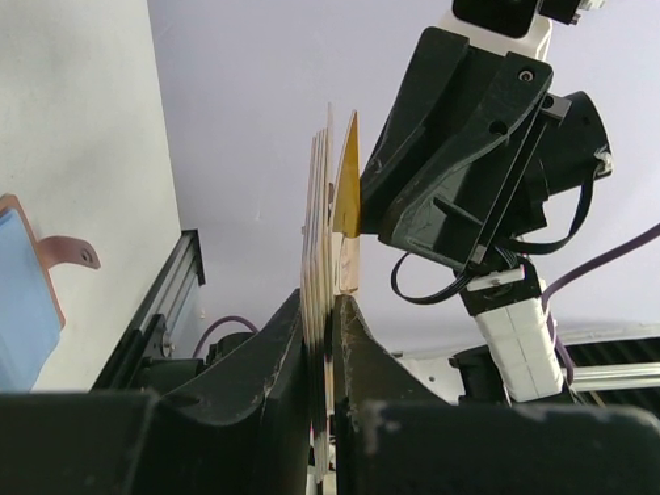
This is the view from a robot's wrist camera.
Prompt: What's the camera depth reading for the surface at (147, 64)? A rough figure will do.
Response: Its depth is about 60 centimetres.

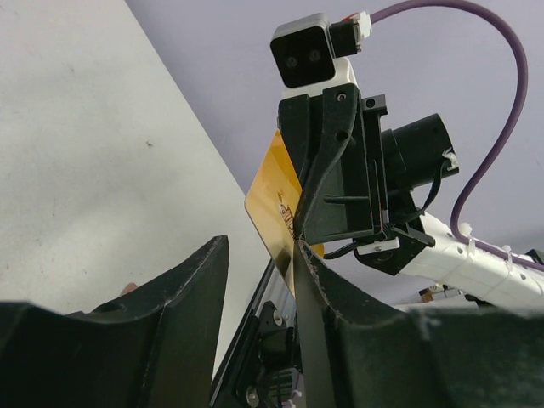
Prompt: What's the camera depth reading for the surface at (93, 77)? A rough figure will do.
Response: Its depth is about 48 centimetres.

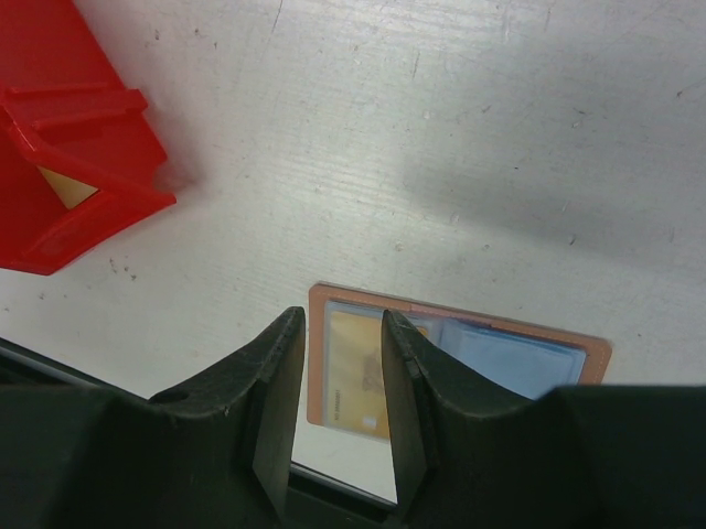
Prompt: What's the camera depth reading for the surface at (224, 265)? A rough figure will do.
Response: Its depth is about 26 centimetres.

